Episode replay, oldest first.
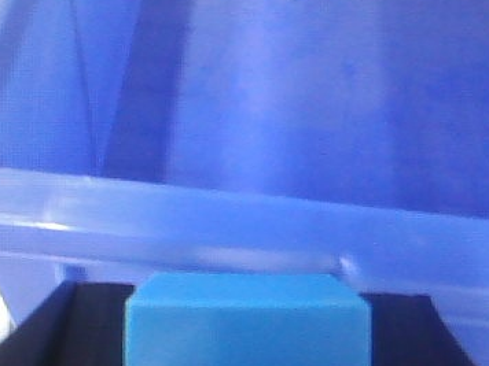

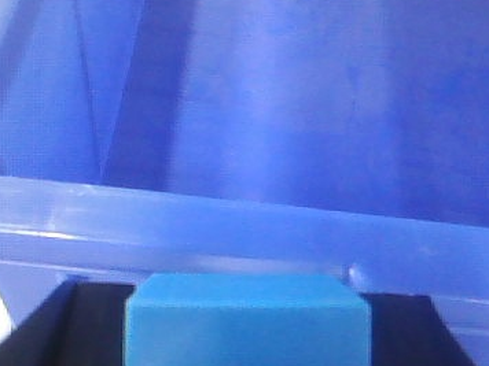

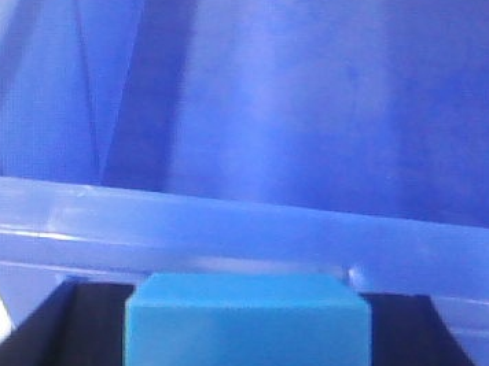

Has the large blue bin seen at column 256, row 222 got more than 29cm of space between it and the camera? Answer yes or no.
no
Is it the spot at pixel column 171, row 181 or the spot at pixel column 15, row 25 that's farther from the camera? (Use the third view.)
the spot at pixel column 171, row 181
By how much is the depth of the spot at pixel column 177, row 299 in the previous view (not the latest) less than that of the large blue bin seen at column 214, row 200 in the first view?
8.6cm
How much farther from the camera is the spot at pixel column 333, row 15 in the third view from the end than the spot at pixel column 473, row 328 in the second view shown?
32.0cm
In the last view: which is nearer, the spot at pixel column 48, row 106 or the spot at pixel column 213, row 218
the spot at pixel column 213, row 218
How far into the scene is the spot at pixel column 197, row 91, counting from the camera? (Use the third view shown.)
43.1cm
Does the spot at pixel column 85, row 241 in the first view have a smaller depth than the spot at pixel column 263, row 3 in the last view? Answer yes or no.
yes
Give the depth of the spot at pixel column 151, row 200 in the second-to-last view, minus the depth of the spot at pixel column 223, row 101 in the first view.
-25.1cm
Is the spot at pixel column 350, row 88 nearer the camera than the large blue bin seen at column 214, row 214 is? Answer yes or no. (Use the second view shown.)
no
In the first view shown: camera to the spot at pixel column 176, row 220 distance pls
17.4cm
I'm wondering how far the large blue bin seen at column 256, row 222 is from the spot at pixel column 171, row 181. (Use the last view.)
21.1cm
